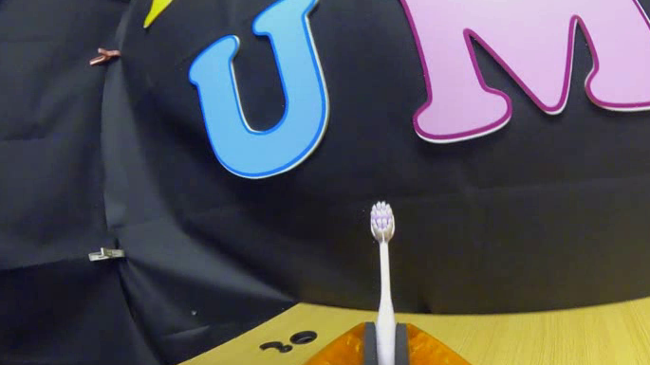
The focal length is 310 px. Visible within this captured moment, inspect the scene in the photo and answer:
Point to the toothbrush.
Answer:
(383, 290)

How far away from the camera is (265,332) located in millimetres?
540

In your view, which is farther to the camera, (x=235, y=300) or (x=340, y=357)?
(x=235, y=300)

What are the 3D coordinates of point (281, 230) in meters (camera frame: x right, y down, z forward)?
(-0.084, 0.102, 0.564)

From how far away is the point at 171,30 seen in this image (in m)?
0.600

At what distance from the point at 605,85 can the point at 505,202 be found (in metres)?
0.216

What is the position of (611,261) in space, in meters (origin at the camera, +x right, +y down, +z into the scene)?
(0.373, 0.117, 0.255)

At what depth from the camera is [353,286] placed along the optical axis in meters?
0.521

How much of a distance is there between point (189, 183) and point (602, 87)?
2.578 feet

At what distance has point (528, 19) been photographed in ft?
0.815

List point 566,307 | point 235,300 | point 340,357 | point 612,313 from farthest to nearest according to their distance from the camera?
point 235,300 → point 566,307 → point 612,313 → point 340,357

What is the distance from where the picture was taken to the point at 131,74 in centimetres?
74.5

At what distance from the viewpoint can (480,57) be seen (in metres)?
0.301

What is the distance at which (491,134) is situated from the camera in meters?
0.322

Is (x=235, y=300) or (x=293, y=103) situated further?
(x=235, y=300)

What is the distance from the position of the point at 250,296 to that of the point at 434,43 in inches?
27.17

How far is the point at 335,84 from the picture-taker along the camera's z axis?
0.418 meters

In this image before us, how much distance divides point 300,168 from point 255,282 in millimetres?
352
